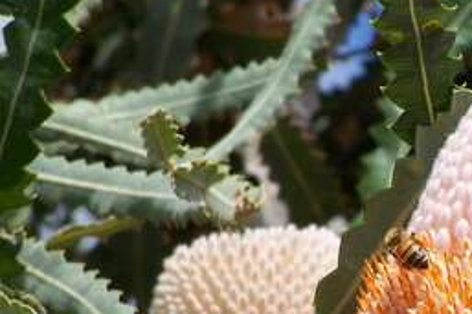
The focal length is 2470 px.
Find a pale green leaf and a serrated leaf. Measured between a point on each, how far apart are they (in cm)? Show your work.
Pale green leaf: pixel (78, 294), depth ~ 72.5 cm
Serrated leaf: pixel (166, 100), depth ~ 80.3 cm
Gap in the image plane ~ 6.4 cm
Depth gap = 80.3 - 72.5 = 7.8 cm
Total distance = sqrt(gap in the image plane**2 + depth gap**2) = sqrt(6.4**2 + 7.8**2) = 10.1 cm
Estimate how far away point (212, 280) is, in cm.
71.8
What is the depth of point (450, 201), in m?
0.557
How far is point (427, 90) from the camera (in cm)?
62.7
